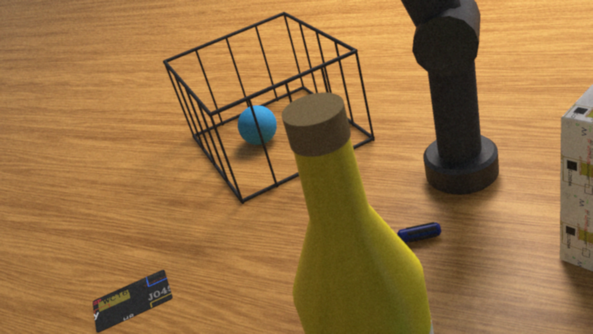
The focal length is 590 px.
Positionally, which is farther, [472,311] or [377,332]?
[472,311]

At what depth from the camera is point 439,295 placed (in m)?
0.556

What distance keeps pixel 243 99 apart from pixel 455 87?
240 millimetres

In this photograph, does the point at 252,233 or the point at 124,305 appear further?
the point at 252,233

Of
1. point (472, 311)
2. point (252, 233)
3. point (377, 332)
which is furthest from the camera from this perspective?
point (252, 233)

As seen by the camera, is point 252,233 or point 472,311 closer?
point 472,311

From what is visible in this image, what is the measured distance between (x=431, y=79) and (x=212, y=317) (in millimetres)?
333

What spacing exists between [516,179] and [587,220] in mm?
160

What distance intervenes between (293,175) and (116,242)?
240 mm

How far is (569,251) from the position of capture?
54.2cm

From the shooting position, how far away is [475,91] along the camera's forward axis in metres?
0.621

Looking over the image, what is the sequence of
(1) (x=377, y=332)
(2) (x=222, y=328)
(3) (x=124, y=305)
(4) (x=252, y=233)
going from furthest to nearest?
(4) (x=252, y=233)
(3) (x=124, y=305)
(2) (x=222, y=328)
(1) (x=377, y=332)

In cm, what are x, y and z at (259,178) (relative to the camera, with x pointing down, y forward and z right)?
(1.5, 79.2, -4.9)

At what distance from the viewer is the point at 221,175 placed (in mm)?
812

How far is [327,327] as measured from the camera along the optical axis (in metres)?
0.313

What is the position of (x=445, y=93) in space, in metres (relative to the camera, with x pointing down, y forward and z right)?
(-0.076, 0.613, 0.154)

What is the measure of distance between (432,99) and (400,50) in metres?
0.399

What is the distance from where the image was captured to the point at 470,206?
0.647 meters

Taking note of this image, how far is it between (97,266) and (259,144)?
0.278 m

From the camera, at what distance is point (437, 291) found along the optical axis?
1.839ft

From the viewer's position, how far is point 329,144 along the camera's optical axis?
10.66 inches

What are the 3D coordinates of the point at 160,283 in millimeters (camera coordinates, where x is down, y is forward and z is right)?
(131, 664, -153)

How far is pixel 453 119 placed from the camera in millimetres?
628
